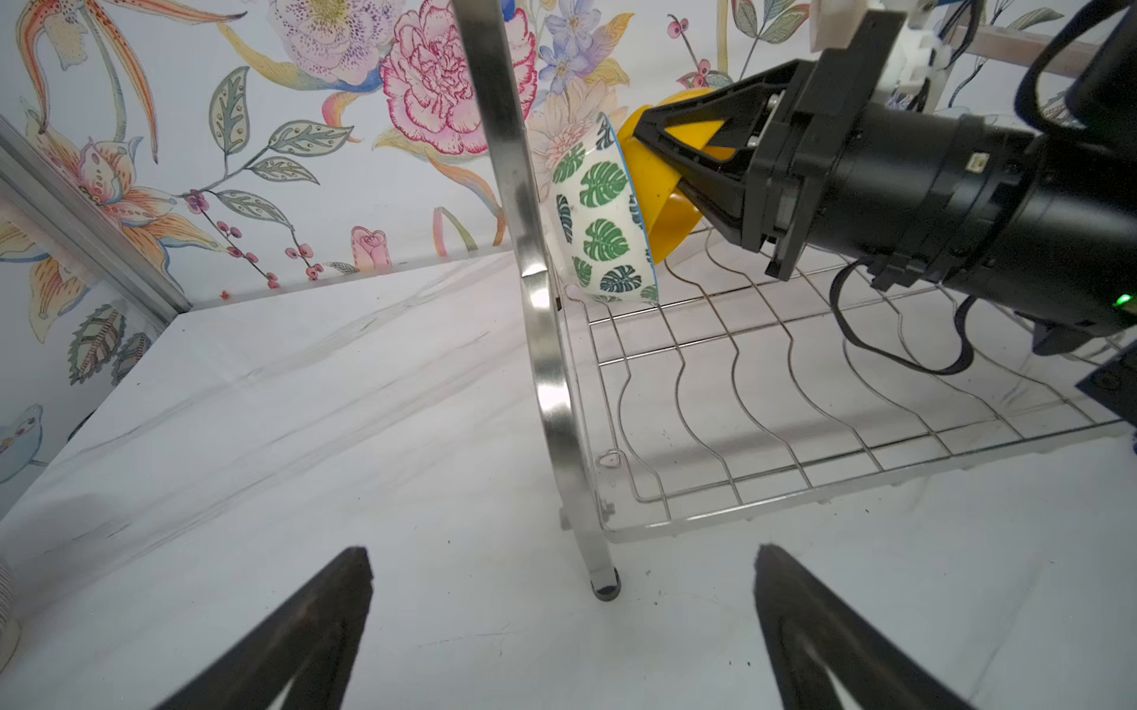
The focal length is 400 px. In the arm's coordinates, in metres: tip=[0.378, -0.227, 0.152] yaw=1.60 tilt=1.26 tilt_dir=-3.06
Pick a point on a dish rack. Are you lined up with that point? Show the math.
Dish rack: pixel (669, 425)
Where the gripper would land if it went straight down: (605, 679)
Error right in the picture ≈ 0.056 m
Error up in the picture ≈ 0.130 m
Picture right, in the arm's axes = (cos(yaw), sin(yaw)) = (cos(1.60), sin(1.60)) = (-0.029, 1.000)
Picture up, in the arm's axes = (-sin(yaw), cos(yaw)) = (-1.000, -0.029)
Move = error right × picture right + error up × picture up = 0.056 × (-0.029, 1.000) + 0.130 × (-1.000, -0.029) = (-0.132, 0.052) m
Target = tip + move = (0.378, -0.227) + (-0.132, 0.052) = (0.246, -0.175) m
Distance to move = √((-0.132)² + 0.052²) = 0.142 m
Lined up (within 0.02 m)? 0.142 ≥ 0.02, so no
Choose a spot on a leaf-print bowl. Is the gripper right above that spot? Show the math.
Leaf-print bowl: pixel (597, 230)
Where the gripper would land if it went straight down: (605, 679)
Error right in the picture ≈ 0.020 m, ignoring height (the point only appears left of the landing spot because of the viewpoint)
Error up in the picture ≈ 0.170 m
Picture right, in the arm's axes = (cos(yaw), sin(yaw)) = (cos(1.60), sin(1.60)) = (-0.029, 1.000)
Picture up, in the arm's axes = (-sin(yaw), cos(yaw)) = (-1.000, -0.029)
Move = error right × picture right + error up × picture up = 0.020 × (-0.029, 1.000) + 0.170 × (-1.000, -0.029) = (-0.171, 0.015) m
Target = tip + move = (0.378, -0.227) + (-0.171, 0.015) = (0.207, -0.212) m
Distance to move = √((-0.171)² + 0.015²) = 0.172 m
Lined up (within 0.02 m)? 0.172 ≥ 0.02, so no
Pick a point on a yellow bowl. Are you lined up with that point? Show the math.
Yellow bowl: pixel (673, 230)
Where the gripper would land if it went straight down: (605, 679)
Error right in the picture ≈ 0.070 m
Error up in the picture ≈ 0.205 m
Picture right, in the arm's axes = (cos(yaw), sin(yaw)) = (cos(1.60), sin(1.60)) = (-0.029, 1.000)
Picture up, in the arm's axes = (-sin(yaw), cos(yaw)) = (-1.000, -0.029)
Move = error right × picture right + error up × picture up = 0.070 × (-0.029, 1.000) + 0.205 × (-1.000, -0.029) = (-0.207, 0.064) m
Target = tip + move = (0.378, -0.227) + (-0.207, 0.064) = (0.171, -0.163) m
Distance to move = √((-0.207)² + 0.064²) = 0.217 m
Lined up (within 0.02 m)? 0.217 ≥ 0.02, so no
